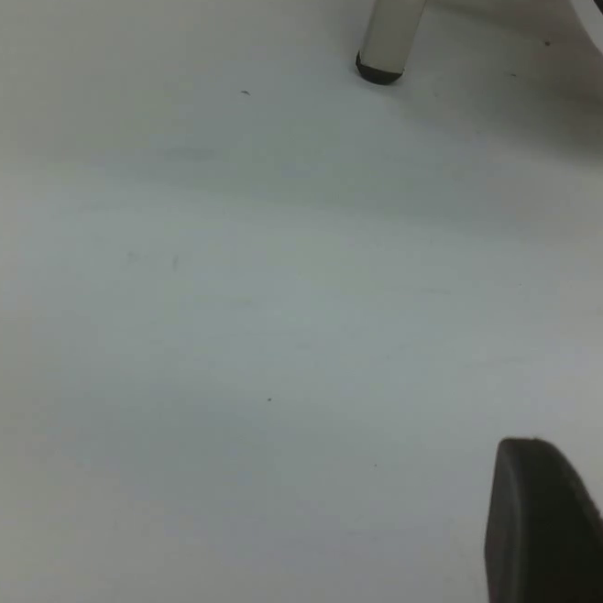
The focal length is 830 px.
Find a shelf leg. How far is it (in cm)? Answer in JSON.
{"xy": [392, 13], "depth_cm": 35.1}
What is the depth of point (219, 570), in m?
0.21
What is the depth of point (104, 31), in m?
0.36
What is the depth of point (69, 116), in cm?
31.4
